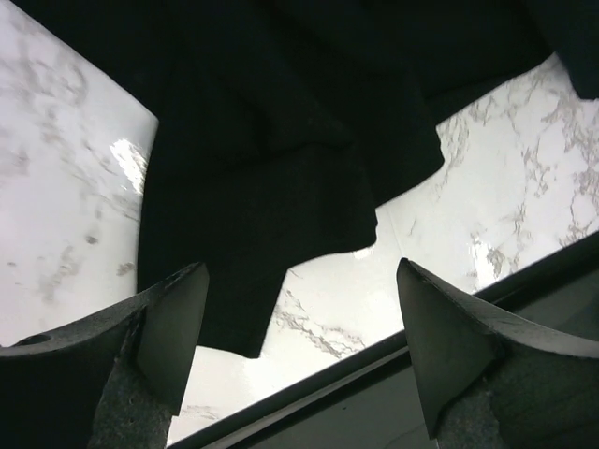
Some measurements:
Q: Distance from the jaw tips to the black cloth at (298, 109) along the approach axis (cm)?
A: 8.1
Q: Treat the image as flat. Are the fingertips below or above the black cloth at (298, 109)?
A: below
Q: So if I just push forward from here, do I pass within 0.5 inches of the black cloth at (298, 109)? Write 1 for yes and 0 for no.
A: 0
